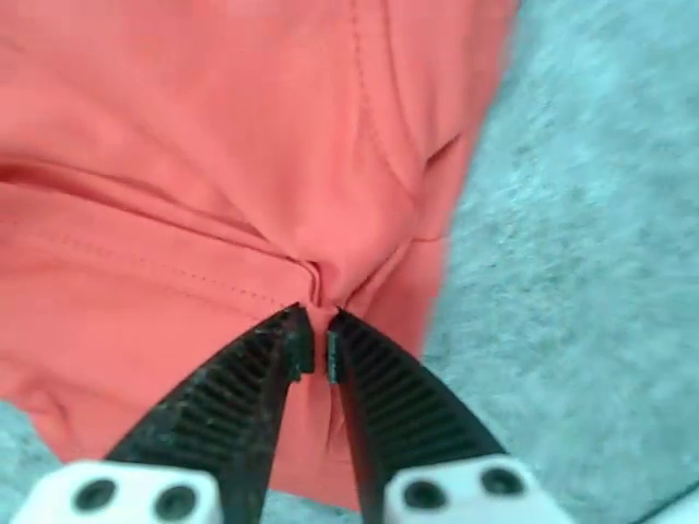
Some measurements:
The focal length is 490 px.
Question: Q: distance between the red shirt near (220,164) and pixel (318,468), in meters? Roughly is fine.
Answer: 0.09 meters

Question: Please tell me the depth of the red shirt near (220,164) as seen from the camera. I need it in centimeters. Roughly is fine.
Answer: 13 centimeters

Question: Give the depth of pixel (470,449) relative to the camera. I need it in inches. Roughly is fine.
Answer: 3 inches

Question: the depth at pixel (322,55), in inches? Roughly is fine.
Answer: 5 inches

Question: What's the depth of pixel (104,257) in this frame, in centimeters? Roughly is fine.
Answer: 14 centimeters

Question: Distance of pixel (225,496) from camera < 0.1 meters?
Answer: yep

